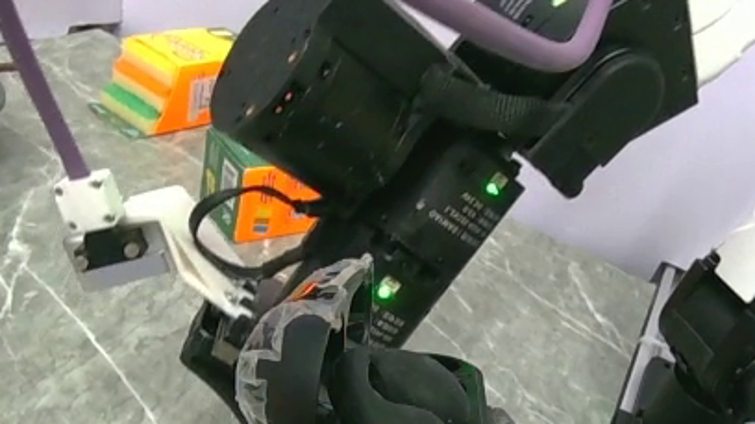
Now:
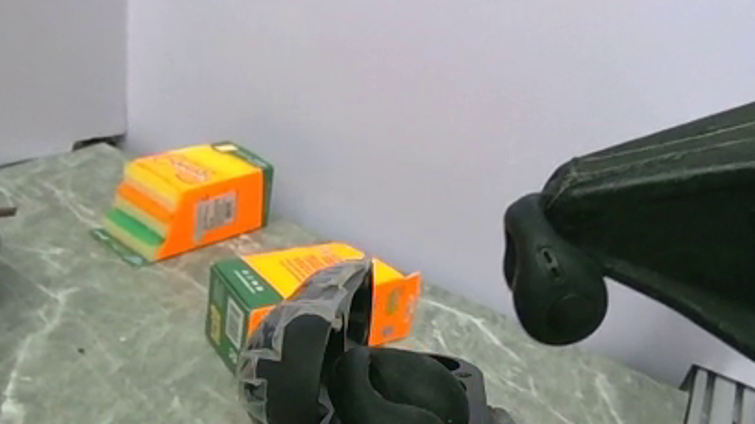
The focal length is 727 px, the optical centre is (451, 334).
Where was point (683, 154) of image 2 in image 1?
moved
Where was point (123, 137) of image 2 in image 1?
[118, 25]
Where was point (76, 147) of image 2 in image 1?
[72, 31]
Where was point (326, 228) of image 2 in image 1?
hidden
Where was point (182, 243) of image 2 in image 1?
[178, 119]
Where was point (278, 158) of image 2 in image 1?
hidden
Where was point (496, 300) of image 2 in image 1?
hidden
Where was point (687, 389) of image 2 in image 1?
[655, 282]
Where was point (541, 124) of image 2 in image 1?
hidden
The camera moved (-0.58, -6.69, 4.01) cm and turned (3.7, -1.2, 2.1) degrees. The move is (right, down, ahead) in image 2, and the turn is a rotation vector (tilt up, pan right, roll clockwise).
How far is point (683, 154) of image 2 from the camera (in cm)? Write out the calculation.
In image 1: it moved, so can't triangulate
Depth by eye ≈ 11.8 cm
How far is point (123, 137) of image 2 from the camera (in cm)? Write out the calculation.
In image 1: (118, 25)
Lens distortion: small
Corrected for the turn = (118, 25) rotated by (-3.7, 1.2, -2.1) degrees = (134, 93)
Parallax in y = 93 - 137 = -44 px
Pixels from centre = 93 - 334 = -241 px
Depth = (focal length · move down - pixels from centre · move ahead) / parallax = (727 · (-6.69) - (-241) · 4.01) / (-44) = (-4863.63 - (-966.41)) / (-44) = -3897.22 / (-44) = 88.6 cm
